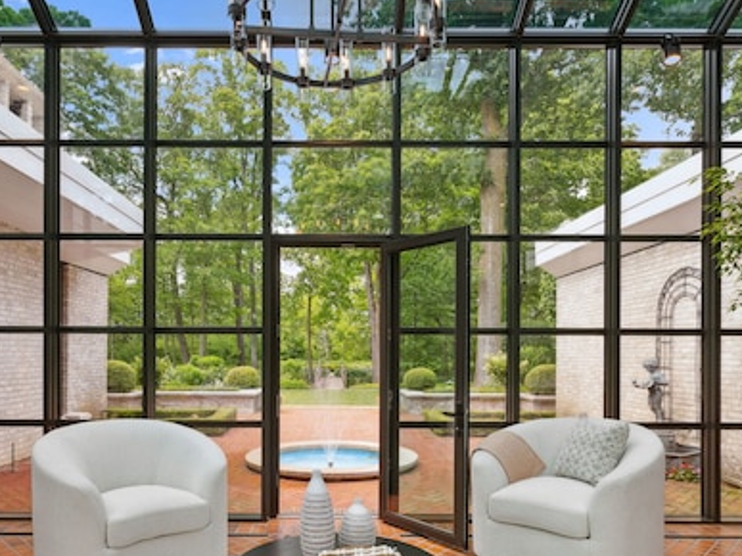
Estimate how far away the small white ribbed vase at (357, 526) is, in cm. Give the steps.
Edge pixels: (357, 499), (357, 547)
Actual span ≈ 19.2 cm
Apparent span = 547 − 499 = 48 px
Focal length ≈ 620 px
Depth = focal length × actual span / apparent span = 620 × 19.2 / 48 = 248.0 cm
